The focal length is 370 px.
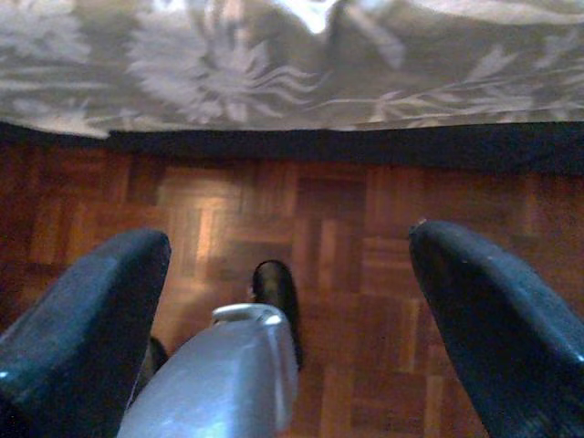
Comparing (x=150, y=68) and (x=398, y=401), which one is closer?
(x=150, y=68)

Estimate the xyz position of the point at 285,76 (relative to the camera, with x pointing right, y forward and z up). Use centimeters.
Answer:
(-0.6, 37.8, 14.6)

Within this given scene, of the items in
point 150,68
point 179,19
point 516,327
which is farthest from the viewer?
point 150,68

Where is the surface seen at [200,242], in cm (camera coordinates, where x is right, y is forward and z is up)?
(-17.0, 69.0, -4.5)

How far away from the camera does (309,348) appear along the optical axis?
669 millimetres

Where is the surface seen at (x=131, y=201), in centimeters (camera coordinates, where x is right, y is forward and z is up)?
(-30.6, 70.6, 3.3)

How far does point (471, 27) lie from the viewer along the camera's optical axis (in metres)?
0.308

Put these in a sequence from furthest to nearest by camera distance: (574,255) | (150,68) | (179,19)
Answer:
(574,255), (150,68), (179,19)

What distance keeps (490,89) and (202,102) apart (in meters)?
0.327

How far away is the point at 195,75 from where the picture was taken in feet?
1.274

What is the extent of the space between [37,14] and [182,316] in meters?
0.518

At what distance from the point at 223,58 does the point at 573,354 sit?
1.202 feet

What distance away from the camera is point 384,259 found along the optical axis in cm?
66.5

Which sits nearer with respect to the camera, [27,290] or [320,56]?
[320,56]

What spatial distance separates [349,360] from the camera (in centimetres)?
66.2

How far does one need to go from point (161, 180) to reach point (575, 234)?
0.763 metres

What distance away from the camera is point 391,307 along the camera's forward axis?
0.660 metres

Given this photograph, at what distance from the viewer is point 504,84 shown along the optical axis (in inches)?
15.14

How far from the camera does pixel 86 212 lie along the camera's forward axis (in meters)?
0.716

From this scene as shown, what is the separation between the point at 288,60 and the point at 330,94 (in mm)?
78

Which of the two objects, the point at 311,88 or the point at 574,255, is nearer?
the point at 311,88

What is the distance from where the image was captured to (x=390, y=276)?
663 millimetres

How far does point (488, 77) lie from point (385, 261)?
36.8 cm
